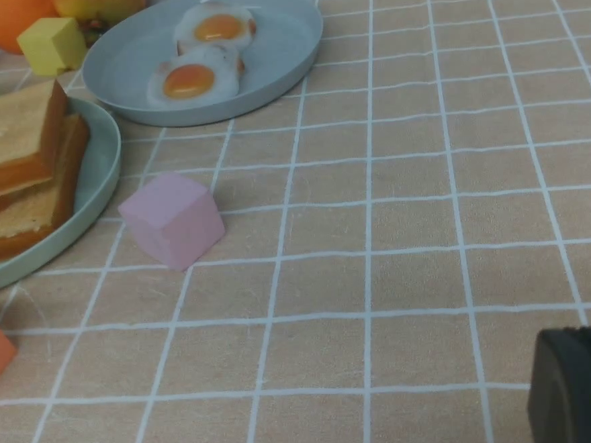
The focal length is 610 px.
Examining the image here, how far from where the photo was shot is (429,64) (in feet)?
1.426

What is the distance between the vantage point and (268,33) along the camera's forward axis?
1.647ft

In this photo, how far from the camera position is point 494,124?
1.218ft

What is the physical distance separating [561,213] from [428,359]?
11.2cm

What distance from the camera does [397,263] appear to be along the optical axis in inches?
11.99

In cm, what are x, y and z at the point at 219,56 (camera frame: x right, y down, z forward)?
(-5.7, -12.3, 46.2)

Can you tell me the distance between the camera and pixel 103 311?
0.319m

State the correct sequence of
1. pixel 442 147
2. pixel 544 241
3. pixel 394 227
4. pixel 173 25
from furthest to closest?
pixel 173 25
pixel 442 147
pixel 394 227
pixel 544 241

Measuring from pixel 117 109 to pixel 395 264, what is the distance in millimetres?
241

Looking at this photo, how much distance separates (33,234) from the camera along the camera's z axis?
13.60 inches

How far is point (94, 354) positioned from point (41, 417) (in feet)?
0.116

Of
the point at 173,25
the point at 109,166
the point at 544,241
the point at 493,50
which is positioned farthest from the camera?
the point at 173,25

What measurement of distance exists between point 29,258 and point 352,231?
17.2 cm

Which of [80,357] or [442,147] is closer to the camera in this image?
[80,357]

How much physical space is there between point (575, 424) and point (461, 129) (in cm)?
31.1

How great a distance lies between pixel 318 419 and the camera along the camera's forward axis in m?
0.252

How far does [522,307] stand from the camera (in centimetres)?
27.2

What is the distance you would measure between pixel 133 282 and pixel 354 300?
12.0cm

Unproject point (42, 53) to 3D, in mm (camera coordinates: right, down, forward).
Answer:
(-202, -135, 505)

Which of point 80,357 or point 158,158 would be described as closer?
point 80,357

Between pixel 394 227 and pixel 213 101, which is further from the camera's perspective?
pixel 213 101

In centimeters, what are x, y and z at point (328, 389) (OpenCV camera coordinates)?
(1.4, 7.2, 26.1)

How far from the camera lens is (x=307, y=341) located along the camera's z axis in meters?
0.281
